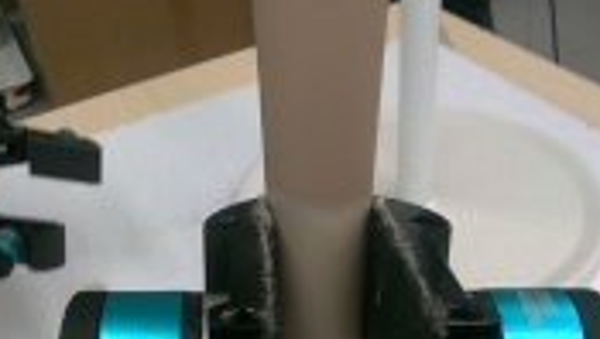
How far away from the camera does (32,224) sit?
12.33 inches

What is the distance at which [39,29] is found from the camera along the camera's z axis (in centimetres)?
180.3

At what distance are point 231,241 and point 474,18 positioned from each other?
142.4cm

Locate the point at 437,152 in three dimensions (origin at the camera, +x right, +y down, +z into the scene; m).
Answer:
(0.085, -0.010, 0.479)

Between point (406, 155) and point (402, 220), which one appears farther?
point (406, 155)

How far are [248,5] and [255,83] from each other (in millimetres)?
1439

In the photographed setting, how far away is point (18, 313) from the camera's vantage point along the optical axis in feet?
1.29

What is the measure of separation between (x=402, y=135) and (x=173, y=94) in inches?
11.10

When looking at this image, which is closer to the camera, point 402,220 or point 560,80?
point 402,220

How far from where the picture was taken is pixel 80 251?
0.44 m

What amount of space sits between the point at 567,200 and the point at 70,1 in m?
1.60

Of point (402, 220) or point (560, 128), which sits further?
point (560, 128)

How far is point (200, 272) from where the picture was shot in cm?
41.2

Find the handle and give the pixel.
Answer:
(317,83)

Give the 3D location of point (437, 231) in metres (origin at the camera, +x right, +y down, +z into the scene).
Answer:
(0.018, 0.008, 0.100)

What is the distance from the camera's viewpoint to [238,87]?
636 mm

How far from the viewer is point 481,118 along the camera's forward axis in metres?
0.51

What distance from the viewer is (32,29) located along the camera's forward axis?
180.0 cm
